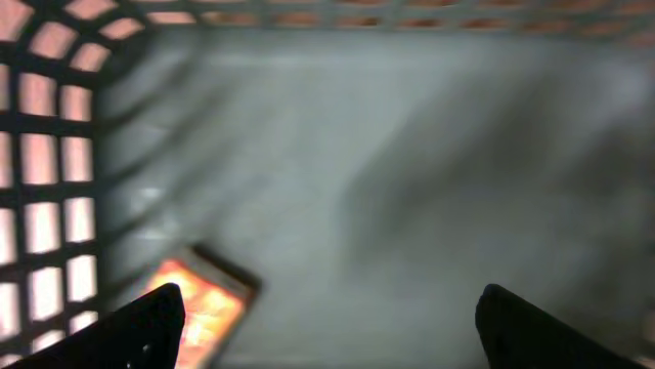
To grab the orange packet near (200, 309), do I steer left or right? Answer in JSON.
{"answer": "left"}

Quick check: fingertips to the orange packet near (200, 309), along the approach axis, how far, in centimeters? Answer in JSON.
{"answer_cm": 7.3}

